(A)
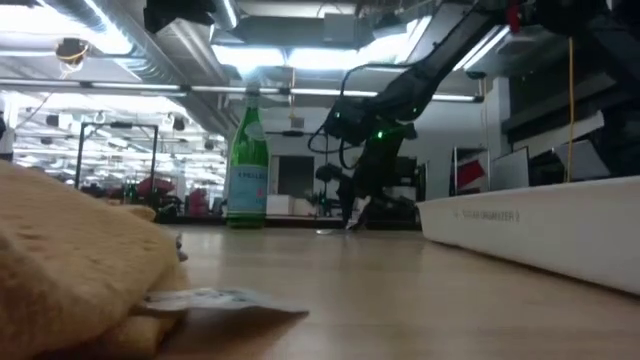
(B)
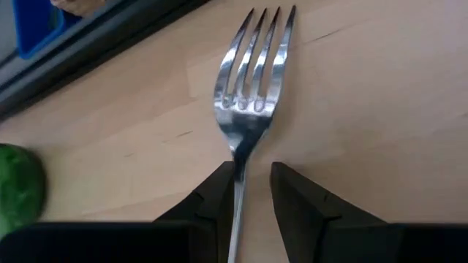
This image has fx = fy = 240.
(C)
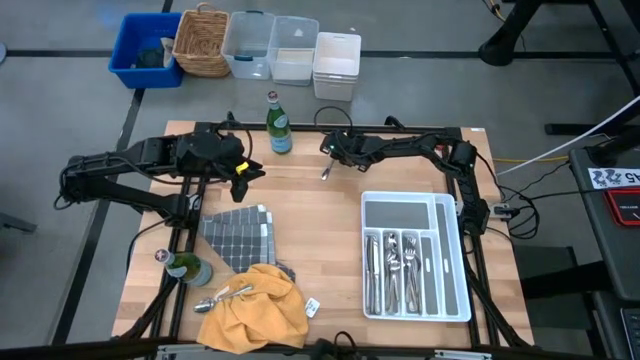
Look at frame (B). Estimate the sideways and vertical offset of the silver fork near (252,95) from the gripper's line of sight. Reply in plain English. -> That's 0.1 inches left and 1.3 inches up.
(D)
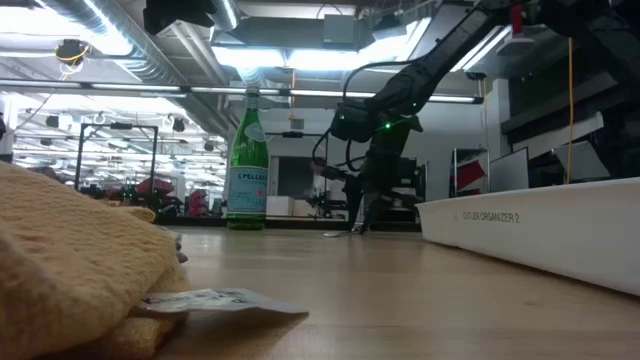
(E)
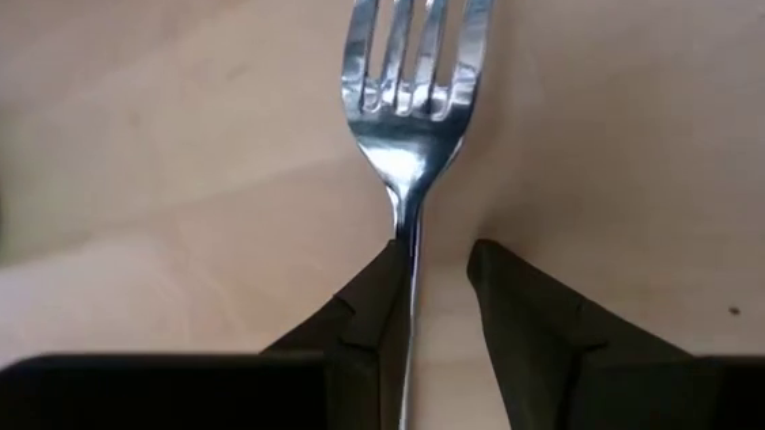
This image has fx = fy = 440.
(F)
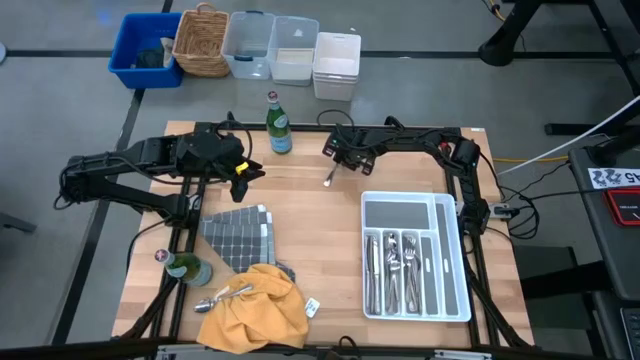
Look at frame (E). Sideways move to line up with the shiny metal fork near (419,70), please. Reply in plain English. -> About 0.3 inches left.
